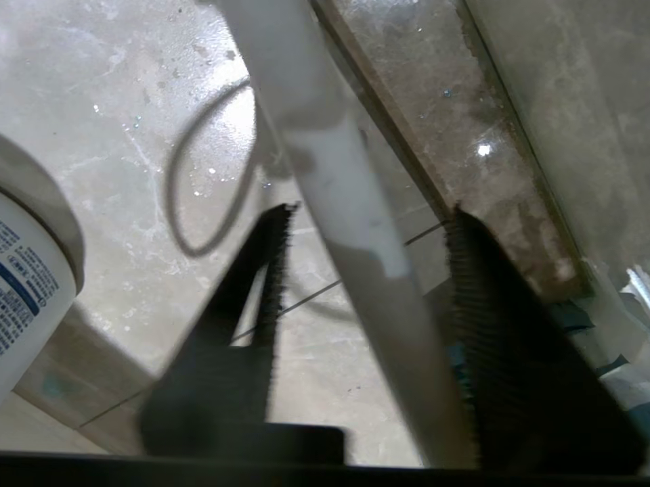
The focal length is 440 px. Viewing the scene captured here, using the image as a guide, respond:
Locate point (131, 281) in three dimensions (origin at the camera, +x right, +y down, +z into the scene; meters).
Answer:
(-0.116, 0.023, 0.260)

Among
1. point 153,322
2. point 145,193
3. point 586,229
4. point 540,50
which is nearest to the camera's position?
point 540,50

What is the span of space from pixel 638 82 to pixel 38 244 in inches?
11.98

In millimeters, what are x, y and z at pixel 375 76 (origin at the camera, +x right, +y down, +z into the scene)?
(21, -70, 184)

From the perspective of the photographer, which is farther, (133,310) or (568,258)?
(133,310)

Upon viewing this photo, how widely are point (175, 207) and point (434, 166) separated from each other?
137 mm

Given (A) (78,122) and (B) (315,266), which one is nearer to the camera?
(A) (78,122)

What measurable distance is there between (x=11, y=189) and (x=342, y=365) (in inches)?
8.61

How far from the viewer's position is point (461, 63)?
170 mm

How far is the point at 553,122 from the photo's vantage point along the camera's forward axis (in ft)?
0.552

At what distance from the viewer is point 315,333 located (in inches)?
11.07

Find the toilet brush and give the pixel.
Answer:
[332,168]

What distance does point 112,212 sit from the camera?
0.237 metres

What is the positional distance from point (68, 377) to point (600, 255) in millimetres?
330

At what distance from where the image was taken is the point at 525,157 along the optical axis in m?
0.181

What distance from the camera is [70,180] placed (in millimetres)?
228

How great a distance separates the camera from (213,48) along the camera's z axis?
0.198m

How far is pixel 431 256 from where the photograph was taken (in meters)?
0.251
